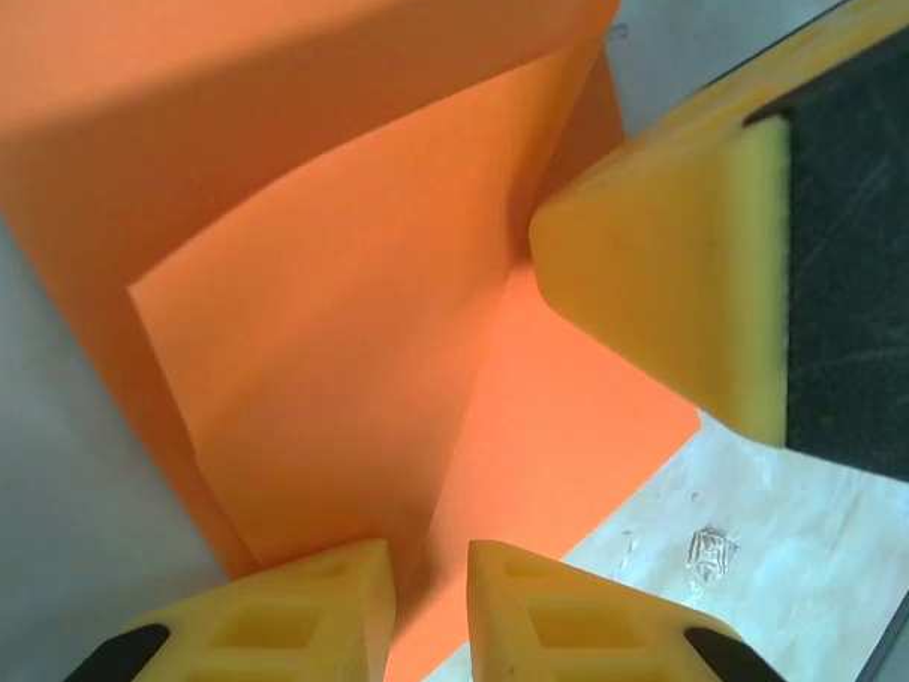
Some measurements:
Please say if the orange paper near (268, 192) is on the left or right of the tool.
Left
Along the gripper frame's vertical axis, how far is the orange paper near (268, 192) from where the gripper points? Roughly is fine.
Up: 0.06 metres
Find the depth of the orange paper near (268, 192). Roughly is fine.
0.08 metres
